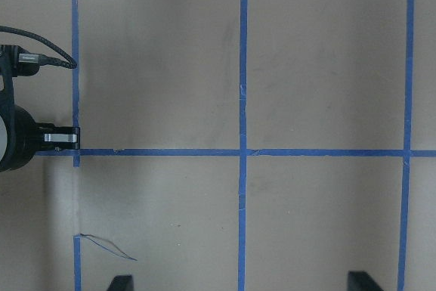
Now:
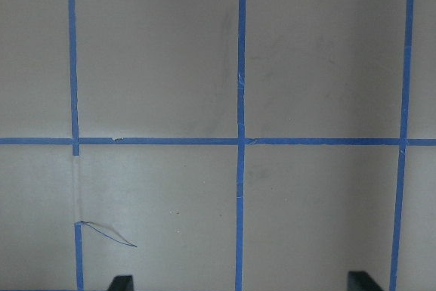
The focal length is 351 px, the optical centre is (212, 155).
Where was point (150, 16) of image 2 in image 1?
[152, 28]
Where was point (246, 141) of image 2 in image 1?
[248, 152]
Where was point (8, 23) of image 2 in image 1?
[12, 36]
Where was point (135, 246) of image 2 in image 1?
[135, 259]
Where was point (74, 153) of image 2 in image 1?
[74, 165]
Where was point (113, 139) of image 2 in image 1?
[114, 150]
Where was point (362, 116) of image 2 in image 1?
[365, 127]
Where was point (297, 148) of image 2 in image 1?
[299, 159]
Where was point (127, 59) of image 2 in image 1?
[129, 71]
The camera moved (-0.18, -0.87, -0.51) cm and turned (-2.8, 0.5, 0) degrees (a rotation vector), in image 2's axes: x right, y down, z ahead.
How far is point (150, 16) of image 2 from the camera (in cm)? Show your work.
Match in image 1: (152, 28)
Lens distortion: small
Without the rotation = (152, 28) rotated by (2.8, -0.5, 0) degrees = (148, 8)
Disparity in y = 8 - 16 = -8 px, too small to triangulate
Estimated depth ≈ 50.1 cm
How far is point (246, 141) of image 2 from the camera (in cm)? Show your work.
Match in image 1: (248, 152)
Lens distortion: small
Without the rotation = (248, 152) rotated by (2.8, -0.5, 0) degrees = (245, 135)
Disparity in y = 135 - 141 = -6 px, too small to triangulate
Estimated depth ≈ 52.0 cm
